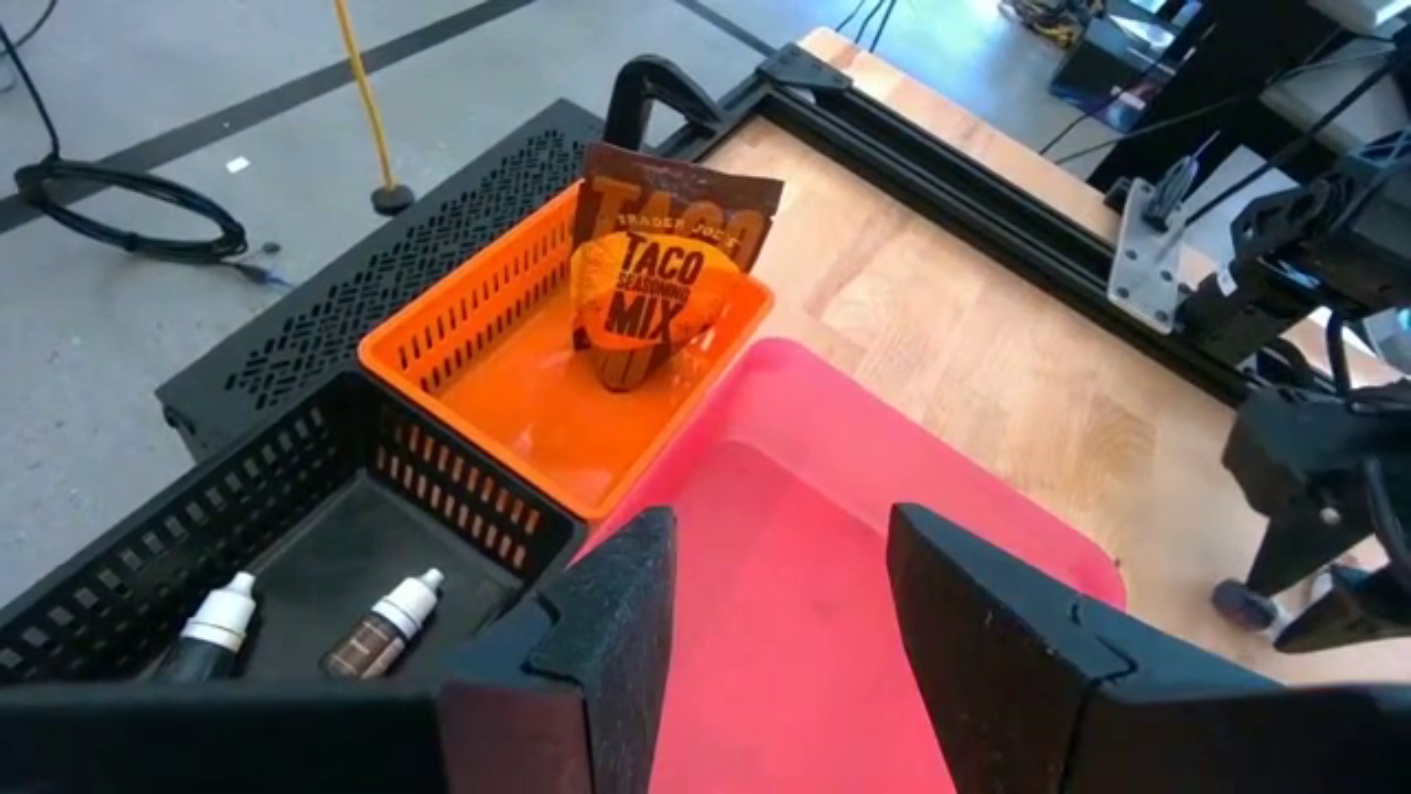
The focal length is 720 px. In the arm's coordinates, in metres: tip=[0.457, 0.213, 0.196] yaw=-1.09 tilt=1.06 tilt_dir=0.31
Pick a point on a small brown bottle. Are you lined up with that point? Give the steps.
Small brown bottle: pixel (369, 649)
Spot straight below the gripper: (585, 783)
Offset right in the image ≈ -0.080 m
Offset up in the image ≈ 0.033 m
Image right, in the arm's axes = (cos(yaw), sin(yaw)) = (cos(-1.09), sin(-1.09)) = (0.462, -0.887)
Image up, in the arm's axes = (-sin(yaw), cos(yaw)) = (0.887, 0.462)
Move = offset right × image right + offset up × image up = -0.080 × (0.462, -0.887) + 0.033 × (0.887, 0.462) = (-0.008, 0.086) m
New position = tip + move = (0.457, 0.213) + (-0.008, 0.086) = (0.449, 0.299) m
Distance to move = √((-0.008)² + 0.086²) = 0.086 m
Lined up (within 0.02 m)? 0.086 ≥ 0.02, so no
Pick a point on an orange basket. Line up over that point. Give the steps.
Orange basket: pixel (468, 351)
Spot straight below the gripper: (585, 783)
Offset right in the image ≈ -0.075 m
Offset up in the image ≈ 0.169 m
Image right, in the arm's axes = (cos(yaw), sin(yaw)) = (cos(-1.09), sin(-1.09)) = (0.462, -0.887)
Image up, in the arm's axes = (-sin(yaw), cos(yaw)) = (0.887, 0.462)
Move = offset right × image right + offset up × image up = -0.075 × (0.462, -0.887) + 0.169 × (0.887, 0.462) = (0.115, 0.145) m
New position = tip + move = (0.457, 0.213) + (0.115, 0.145) = (0.572, 0.358) m
Distance to move = √(0.115² + 0.145²) = 0.185 m
Lined up to begin with (within 0.02 m)? 0.185 ≥ 0.02, so no
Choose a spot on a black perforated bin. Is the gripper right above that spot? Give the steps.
Black perforated bin: pixel (349, 499)
Spot straight below the gripper: (585, 783)
Offset right in the image ≈ -0.105 m
Offset up in the image ≈ 0.094 m
Image right, in the arm's axes = (cos(yaw), sin(yaw)) = (cos(-1.09), sin(-1.09)) = (0.462, -0.887)
Image up, in the arm's axes = (-sin(yaw), cos(yaw)) = (0.887, 0.462)
Move = offset right × image right + offset up × image up = -0.105 × (0.462, -0.887) + 0.094 × (0.887, 0.462) = (0.035, 0.137) m
New position = tip + move = (0.457, 0.213) + (0.035, 0.137) = (0.492, 0.350) m
Distance to move = √(0.035² + 0.137²) = 0.141 m
Lined up (within 0.02 m)? 0.141 ≥ 0.02, so no
